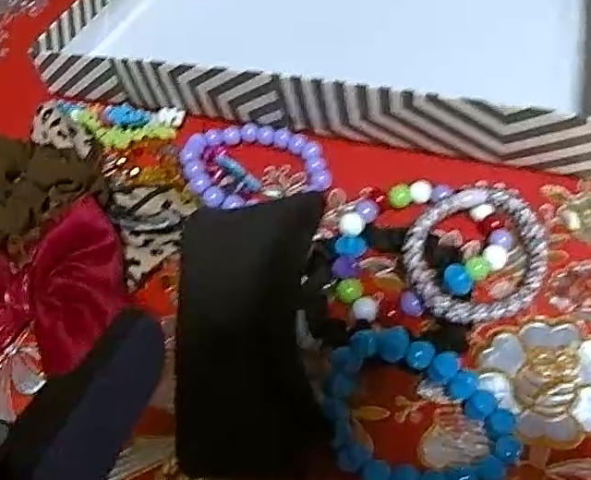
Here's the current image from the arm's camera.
Pick the nearer of point column 286, row 41 and point column 174, row 270. Answer: point column 174, row 270
Pick the nearer of point column 242, row 282 and point column 160, row 292. Answer: point column 242, row 282
What distance separates point column 389, row 90 from the camera? Use meters. Answer: 0.225 meters
